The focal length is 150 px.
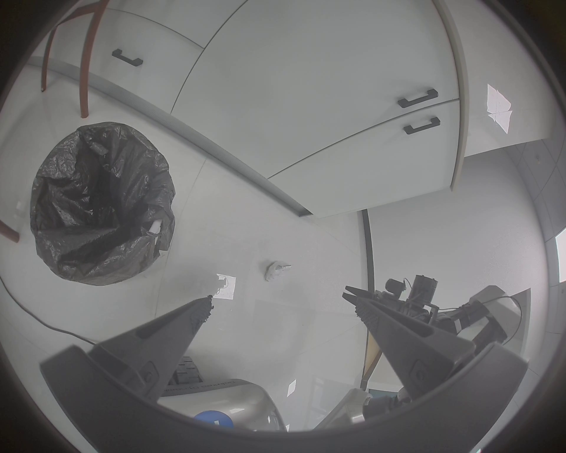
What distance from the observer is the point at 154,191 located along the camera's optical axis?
0.183 metres

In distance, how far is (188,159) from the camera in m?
0.454

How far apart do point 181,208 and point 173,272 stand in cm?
19.2

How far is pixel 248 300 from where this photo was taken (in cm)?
53.1

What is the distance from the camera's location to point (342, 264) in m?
1.290

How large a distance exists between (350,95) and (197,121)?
0.402 metres

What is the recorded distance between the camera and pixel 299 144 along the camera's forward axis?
412 millimetres

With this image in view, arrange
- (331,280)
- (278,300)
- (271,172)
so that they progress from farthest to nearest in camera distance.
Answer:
1. (331,280)
2. (278,300)
3. (271,172)

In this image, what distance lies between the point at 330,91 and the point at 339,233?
4.051 feet

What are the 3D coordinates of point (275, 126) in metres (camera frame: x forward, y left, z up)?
(0.361, 0.019, 0.269)

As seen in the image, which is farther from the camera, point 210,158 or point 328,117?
point 210,158

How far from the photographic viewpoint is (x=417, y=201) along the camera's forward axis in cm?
176.6

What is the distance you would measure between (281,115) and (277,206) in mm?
471

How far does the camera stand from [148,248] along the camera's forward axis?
16.7 cm

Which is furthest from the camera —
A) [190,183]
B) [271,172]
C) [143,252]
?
[271,172]

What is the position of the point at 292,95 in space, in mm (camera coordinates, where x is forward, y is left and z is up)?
(279, -23, 299)

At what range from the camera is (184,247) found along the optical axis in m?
0.406

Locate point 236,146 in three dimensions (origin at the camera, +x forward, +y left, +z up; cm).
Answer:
(43.2, 14.3, 25.4)

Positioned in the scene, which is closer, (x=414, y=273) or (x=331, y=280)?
(x=331, y=280)

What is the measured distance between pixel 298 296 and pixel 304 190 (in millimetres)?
527

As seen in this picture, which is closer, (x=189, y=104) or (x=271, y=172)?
(x=189, y=104)

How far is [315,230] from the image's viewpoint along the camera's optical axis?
1016mm

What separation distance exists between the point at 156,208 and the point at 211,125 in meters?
0.320
